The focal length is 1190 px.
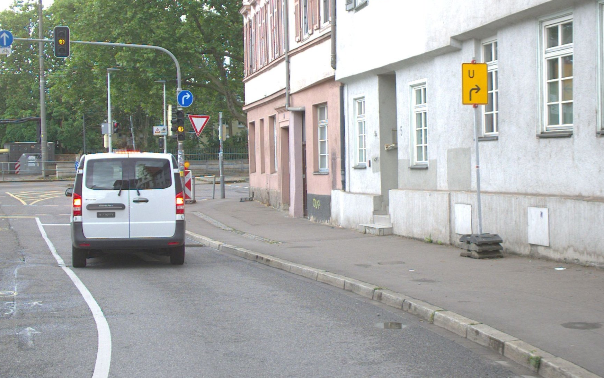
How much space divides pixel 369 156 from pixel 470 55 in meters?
7.74

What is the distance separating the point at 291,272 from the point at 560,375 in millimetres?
10272

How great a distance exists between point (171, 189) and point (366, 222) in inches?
362

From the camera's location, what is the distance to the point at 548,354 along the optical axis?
30.5 feet

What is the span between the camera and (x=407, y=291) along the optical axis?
552 inches

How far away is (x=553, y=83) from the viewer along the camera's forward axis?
1730 centimetres

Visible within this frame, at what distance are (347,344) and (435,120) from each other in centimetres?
1278

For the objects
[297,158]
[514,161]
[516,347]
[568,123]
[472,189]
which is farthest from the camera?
[297,158]

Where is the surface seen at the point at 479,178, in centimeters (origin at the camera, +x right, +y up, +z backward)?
(300, 17, -2016)

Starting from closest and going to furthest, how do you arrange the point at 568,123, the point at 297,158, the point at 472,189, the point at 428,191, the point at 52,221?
1. the point at 568,123
2. the point at 472,189
3. the point at 428,191
4. the point at 52,221
5. the point at 297,158

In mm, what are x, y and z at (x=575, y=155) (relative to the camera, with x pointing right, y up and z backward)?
(3786, 453, -16465)

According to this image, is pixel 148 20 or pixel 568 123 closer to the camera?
pixel 568 123

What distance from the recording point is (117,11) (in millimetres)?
65570

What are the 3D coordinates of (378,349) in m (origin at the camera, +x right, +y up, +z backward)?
(0.67, -1.39, -10.35)

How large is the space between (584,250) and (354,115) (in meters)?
13.2

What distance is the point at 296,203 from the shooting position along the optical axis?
3618 cm

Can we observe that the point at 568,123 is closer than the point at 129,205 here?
Yes

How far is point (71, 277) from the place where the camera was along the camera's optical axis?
17.8 m

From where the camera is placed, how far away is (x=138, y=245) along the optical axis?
1866 cm

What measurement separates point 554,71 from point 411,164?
7.15m

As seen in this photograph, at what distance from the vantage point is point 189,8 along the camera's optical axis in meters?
72.2

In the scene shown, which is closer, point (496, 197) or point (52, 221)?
point (496, 197)

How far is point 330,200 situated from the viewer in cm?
3099
